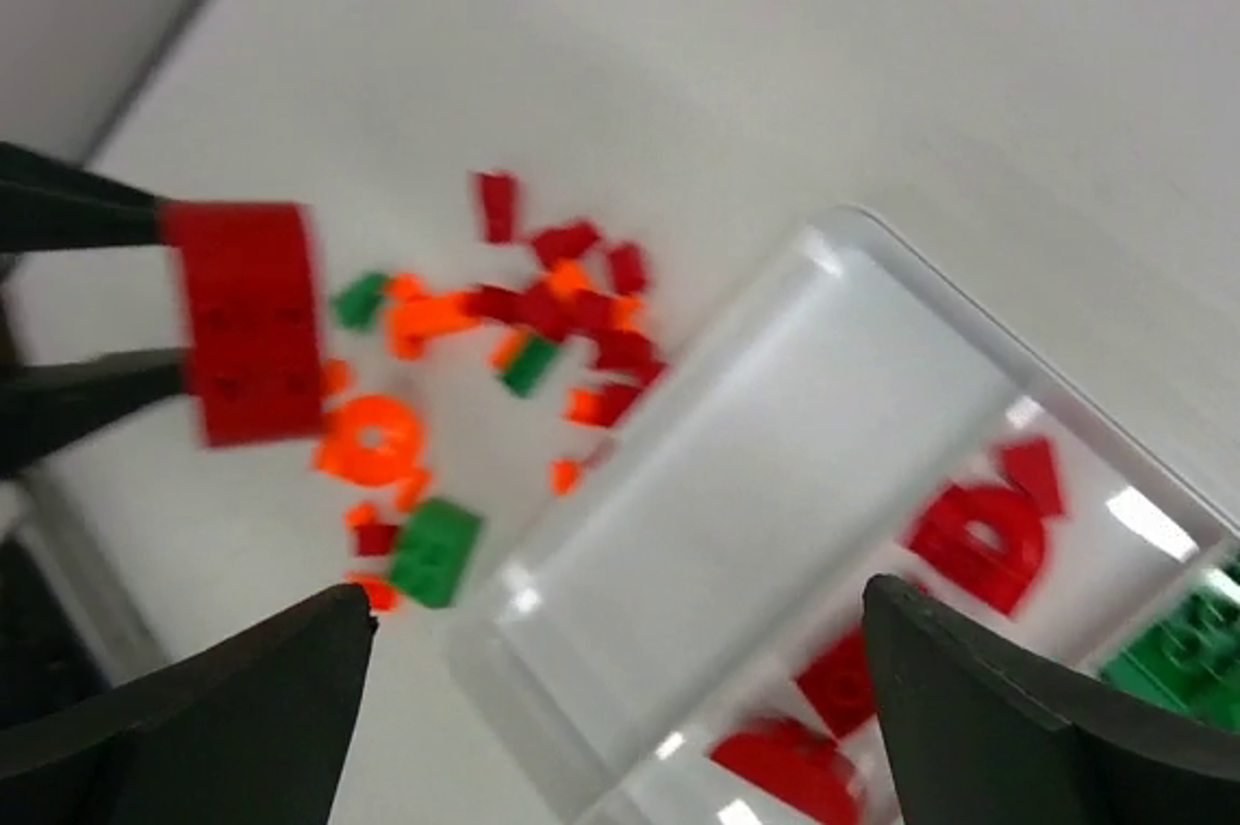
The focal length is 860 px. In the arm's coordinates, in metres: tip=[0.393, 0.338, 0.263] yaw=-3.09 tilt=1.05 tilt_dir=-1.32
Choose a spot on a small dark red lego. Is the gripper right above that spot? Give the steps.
Small dark red lego: at (242, 252)
Spot straight below the gripper: (813, 603)
Error right in the picture ≈ -0.098 m
Error up in the picture ≈ 0.082 m
Picture right, in the arm's axes = (cos(yaw), sin(yaw)) = (cos(-3.09), sin(-3.09)) = (-0.999, -0.052)
Picture up, in the arm's axes = (-sin(yaw), cos(yaw)) = (0.052, -0.999)
Move = error right · picture right + error up · picture up = -0.098 · (-0.999, -0.052) + 0.082 · (0.052, -0.999) = (0.102, -0.077) m
New position = tip + move = (0.393, 0.338) + (0.102, -0.077) = (0.495, 0.261) m
Distance to move = √(0.102² + (-0.077)²) = 0.128 m
Lined up (within 0.02 m)? 0.128 ≥ 0.02, so no
